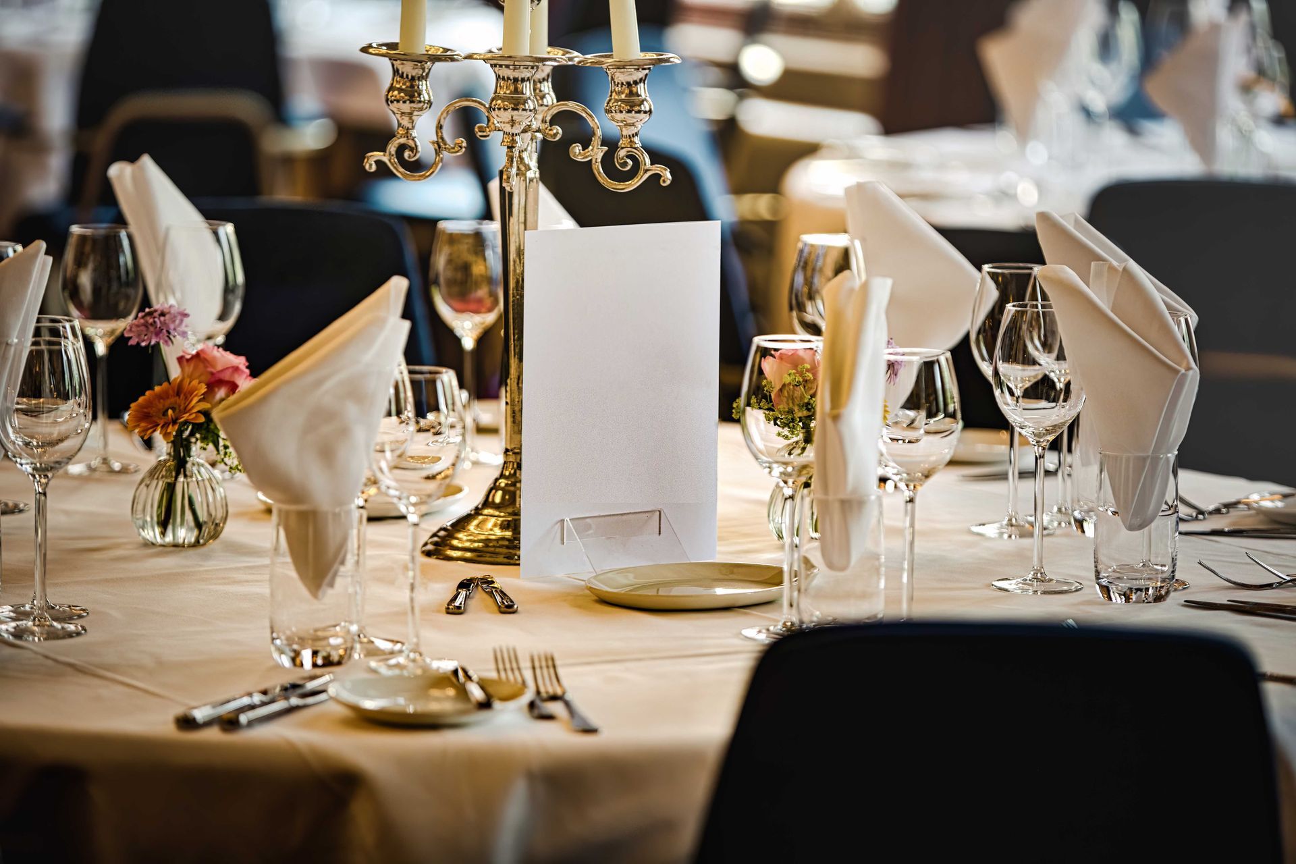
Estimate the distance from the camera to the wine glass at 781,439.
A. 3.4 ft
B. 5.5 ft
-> B. 5.5 ft
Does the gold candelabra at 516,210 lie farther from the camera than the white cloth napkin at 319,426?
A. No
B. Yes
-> B. Yes
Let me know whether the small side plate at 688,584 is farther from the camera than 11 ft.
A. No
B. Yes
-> A. No
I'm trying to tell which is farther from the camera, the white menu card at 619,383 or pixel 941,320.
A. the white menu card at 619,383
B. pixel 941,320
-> B. pixel 941,320
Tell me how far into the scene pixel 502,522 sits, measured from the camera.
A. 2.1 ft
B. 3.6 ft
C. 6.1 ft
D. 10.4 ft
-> C. 6.1 ft
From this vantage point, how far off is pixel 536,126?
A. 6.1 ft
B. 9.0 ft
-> A. 6.1 ft
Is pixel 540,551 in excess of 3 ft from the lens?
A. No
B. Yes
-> B. Yes
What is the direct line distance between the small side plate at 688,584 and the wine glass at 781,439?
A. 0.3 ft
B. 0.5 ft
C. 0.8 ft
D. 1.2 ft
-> B. 0.5 ft
